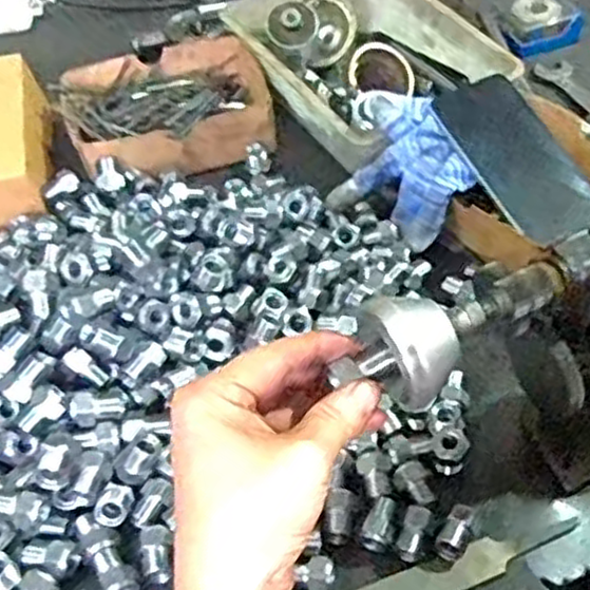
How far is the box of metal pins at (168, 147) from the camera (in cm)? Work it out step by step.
Edges: (68, 137), (269, 90)
Real size: about 18.5 cm
Apparent size = sqrt((269 - 68)^2 + (137 - 90)^2) = 206 px
Focal length: about 770 px
Depth = focal length * real size / apparent size = 770 * 18.5 / 206 = 69.2 cm
